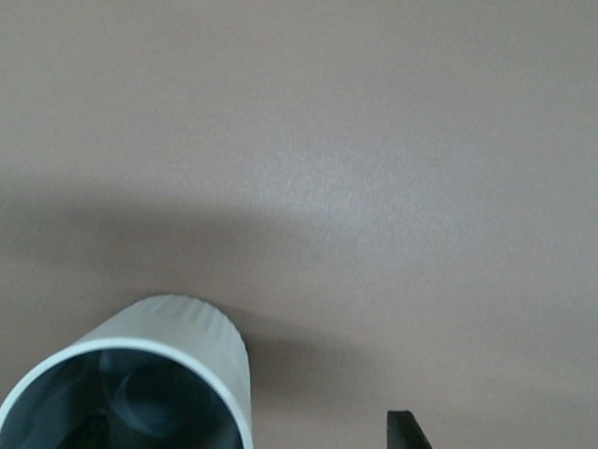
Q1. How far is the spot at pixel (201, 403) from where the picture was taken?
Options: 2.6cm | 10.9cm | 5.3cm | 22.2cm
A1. 22.2cm

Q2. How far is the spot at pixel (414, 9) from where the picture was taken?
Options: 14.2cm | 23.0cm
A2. 23.0cm

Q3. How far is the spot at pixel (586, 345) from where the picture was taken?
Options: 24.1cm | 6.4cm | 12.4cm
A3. 24.1cm

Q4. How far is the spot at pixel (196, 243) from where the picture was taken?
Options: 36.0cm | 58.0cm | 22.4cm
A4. 22.4cm

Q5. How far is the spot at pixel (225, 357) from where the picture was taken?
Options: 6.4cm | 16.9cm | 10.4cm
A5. 16.9cm

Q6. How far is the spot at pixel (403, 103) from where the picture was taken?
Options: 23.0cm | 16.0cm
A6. 23.0cm

